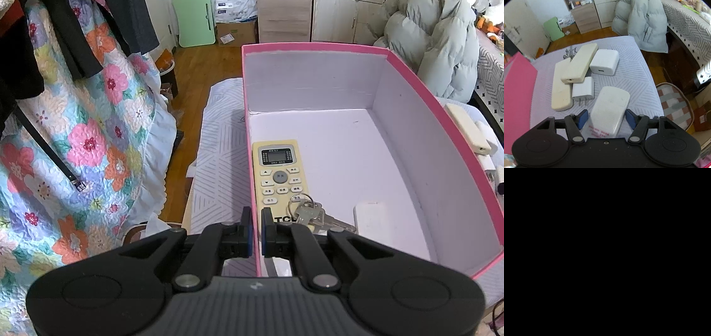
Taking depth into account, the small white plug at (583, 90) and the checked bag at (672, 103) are 80 cm apart.
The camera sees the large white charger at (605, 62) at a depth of 19 cm.
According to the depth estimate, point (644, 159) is 4 cm from the camera.
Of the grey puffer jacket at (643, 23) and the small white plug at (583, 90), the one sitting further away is the grey puffer jacket.
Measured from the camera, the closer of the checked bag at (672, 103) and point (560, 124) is point (560, 124).
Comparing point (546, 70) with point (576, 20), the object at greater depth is point (576, 20).
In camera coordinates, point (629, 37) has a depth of 26 cm.
